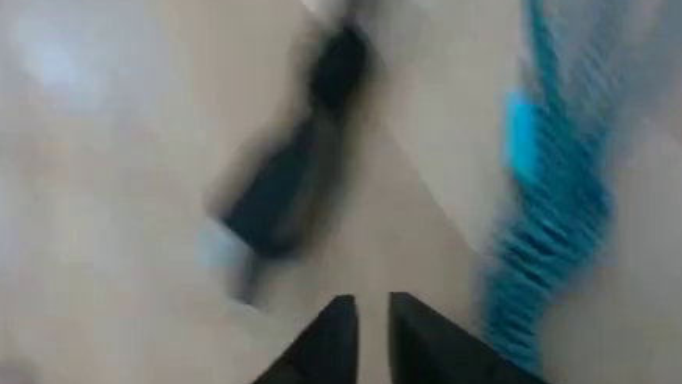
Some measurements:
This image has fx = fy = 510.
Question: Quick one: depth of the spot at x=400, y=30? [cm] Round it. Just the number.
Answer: 15

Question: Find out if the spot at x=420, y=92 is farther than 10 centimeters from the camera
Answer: Yep

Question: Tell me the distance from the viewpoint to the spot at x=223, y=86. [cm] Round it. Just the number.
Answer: 18

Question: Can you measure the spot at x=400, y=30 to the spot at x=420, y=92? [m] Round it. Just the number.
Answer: 0.02

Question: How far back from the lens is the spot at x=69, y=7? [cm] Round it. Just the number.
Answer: 26

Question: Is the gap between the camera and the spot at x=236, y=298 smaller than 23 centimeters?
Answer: Yep

